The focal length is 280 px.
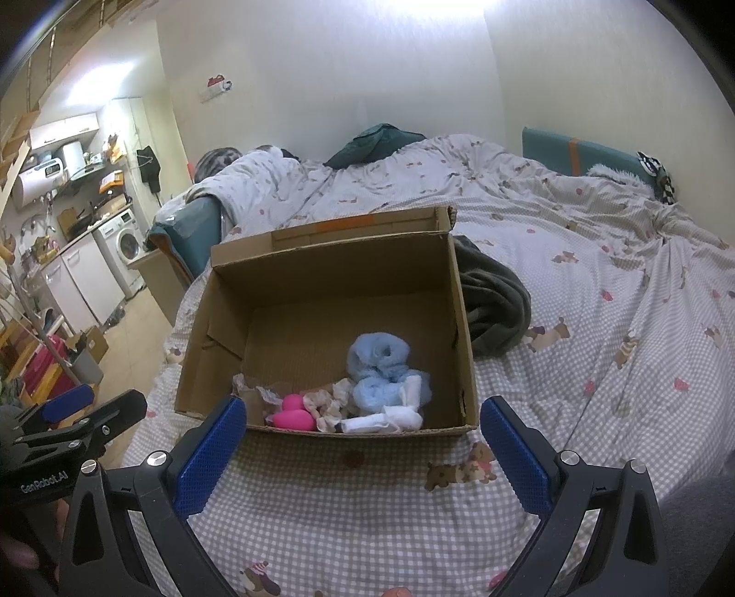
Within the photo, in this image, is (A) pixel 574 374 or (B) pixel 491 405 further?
(A) pixel 574 374

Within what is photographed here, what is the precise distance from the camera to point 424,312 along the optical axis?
1.092 ft

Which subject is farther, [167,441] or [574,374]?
[167,441]

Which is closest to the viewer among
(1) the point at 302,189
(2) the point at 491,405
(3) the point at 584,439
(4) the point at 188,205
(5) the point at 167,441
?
(2) the point at 491,405

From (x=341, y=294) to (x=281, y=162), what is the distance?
47.43 inches

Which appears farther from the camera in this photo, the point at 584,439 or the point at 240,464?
the point at 240,464

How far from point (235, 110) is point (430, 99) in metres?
1.199

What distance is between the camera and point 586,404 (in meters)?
0.210

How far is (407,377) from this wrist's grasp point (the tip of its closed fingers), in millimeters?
116

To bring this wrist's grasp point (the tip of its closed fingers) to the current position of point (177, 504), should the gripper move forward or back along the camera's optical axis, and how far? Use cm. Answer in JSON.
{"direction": "back", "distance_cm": 7.7}

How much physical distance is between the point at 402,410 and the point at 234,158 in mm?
1259

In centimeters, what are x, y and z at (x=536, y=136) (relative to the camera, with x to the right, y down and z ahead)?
(88.0, -93.2, 102.4)

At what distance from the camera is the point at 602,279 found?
0.343m

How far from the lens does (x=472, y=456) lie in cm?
22.1

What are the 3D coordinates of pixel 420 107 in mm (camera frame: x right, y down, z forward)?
(327, -1256, 1318)

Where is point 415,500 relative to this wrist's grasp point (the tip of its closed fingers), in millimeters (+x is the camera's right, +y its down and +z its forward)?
(42, 119, 74)

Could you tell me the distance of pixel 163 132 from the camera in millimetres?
2268

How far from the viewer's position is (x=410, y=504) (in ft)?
0.657

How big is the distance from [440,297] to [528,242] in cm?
32.1

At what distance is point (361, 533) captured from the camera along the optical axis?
0.600ft

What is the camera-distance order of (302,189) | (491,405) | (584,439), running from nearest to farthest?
(491,405) → (584,439) → (302,189)

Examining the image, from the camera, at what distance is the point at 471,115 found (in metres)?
1.325

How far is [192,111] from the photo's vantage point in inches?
47.60

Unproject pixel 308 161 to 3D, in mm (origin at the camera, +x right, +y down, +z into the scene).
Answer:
(-319, -874, 1383)

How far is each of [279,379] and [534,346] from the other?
32.0 centimetres

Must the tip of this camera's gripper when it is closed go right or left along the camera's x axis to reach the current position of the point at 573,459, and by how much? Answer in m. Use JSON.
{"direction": "right", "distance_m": 0.061}

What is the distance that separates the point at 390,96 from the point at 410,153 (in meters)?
0.503
